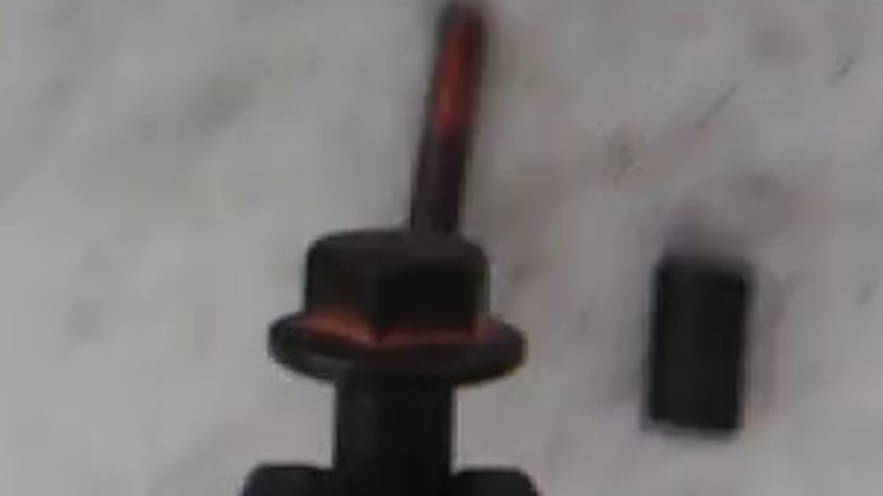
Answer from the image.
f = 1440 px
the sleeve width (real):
2 centimeters
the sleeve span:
3 centimeters
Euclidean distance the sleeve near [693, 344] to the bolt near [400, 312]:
17 centimeters
